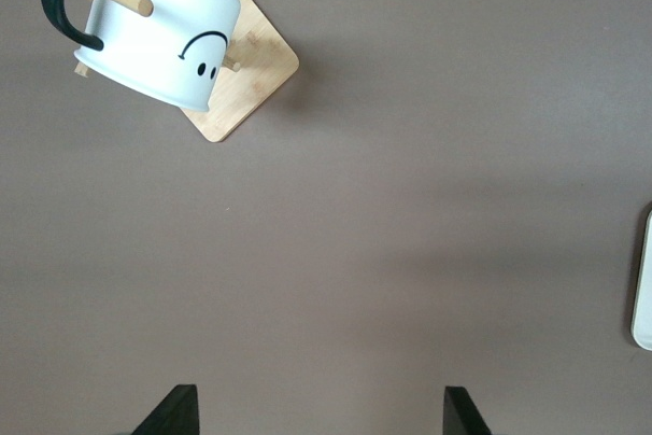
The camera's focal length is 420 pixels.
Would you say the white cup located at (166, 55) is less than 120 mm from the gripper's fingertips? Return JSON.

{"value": false}

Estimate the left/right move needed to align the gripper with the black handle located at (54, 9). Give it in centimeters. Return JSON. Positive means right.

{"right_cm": -16.0}

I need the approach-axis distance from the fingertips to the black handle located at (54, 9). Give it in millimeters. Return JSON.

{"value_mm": 94}

